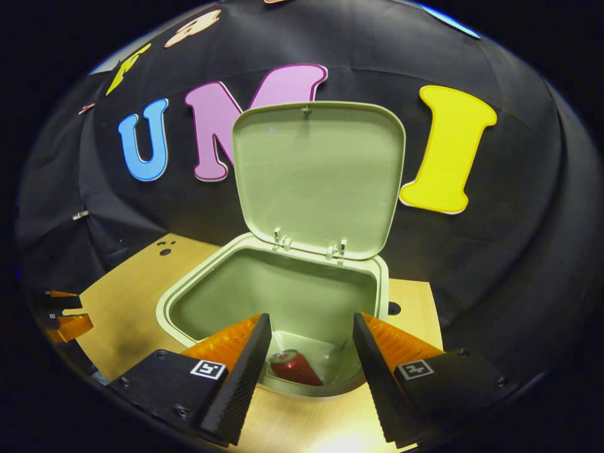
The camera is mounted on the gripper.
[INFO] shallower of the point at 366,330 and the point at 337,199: the point at 366,330
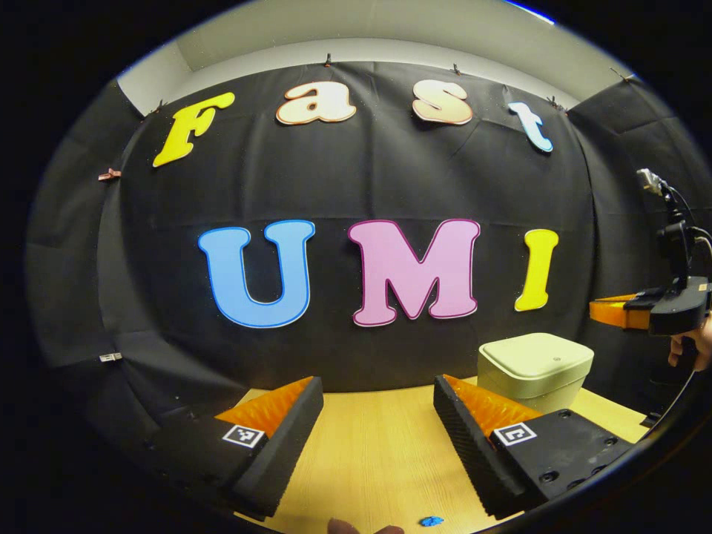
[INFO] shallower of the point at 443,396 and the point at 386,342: the point at 443,396
